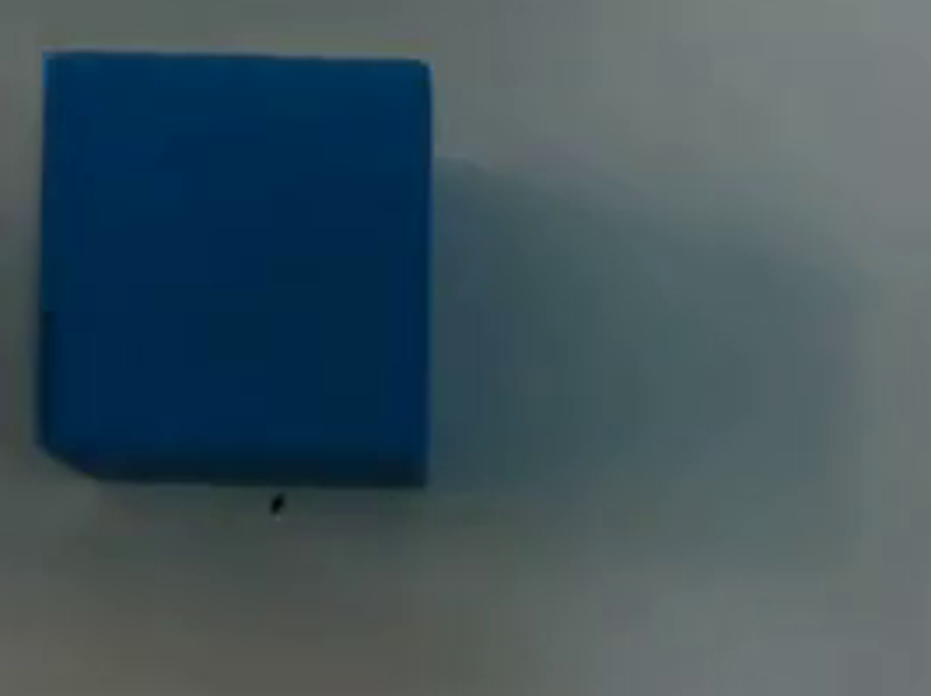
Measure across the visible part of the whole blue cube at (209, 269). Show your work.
Actual size ≈ 4.9 cm
Edge pixels: (41, 265), (433, 275)
Size in the image = √((433 - 41)² + (275 - 265)²) = 392 px
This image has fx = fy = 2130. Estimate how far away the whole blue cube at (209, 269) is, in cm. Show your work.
Depth = focal length · actual size / size in the image = 2130 · 4.9 / 392 = 26.6 cm
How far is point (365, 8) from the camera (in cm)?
32.3
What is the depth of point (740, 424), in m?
0.32
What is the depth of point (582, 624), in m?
0.31
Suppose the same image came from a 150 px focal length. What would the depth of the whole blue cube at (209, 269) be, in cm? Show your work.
Depth = focal length · actual size / size in the image = 150 · 4.9 / 392 = 1.9 cm
